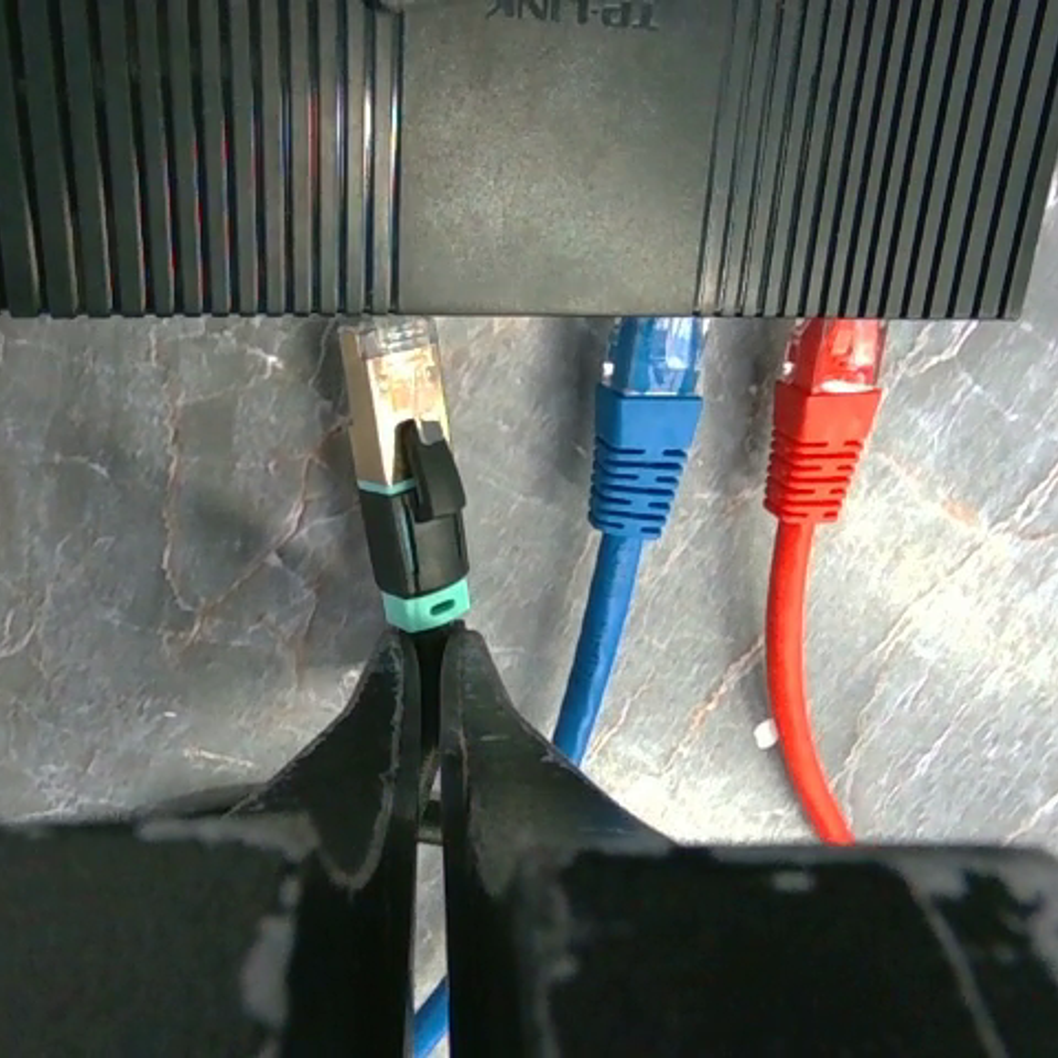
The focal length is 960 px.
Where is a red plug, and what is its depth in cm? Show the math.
Position in the image: (838, 347)
Opposite edges: (775, 417), (871, 425)
Size in the image = sqrt((871 - 775)^2 + (425 - 417)^2) = 96 px
Actual size: about 1.5 cm
Distance = focal length * actual size / size in the image = 960 * 1.5 / 96 = 15.0 cm
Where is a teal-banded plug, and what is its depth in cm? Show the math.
Position in the image: (408, 479)
Opposite edges: (358, 481), (454, 466)
Size in the image = sqrt((454 - 358)^2 + (481 - 466)^2) = 97 px
Actual size: about 1.3 cm
Distance = focal length * actual size / size in the image = 960 * 1.3 / 97 = 12.9 cm
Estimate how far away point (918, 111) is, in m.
0.12
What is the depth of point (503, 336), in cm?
14.3
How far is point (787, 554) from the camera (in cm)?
15.9
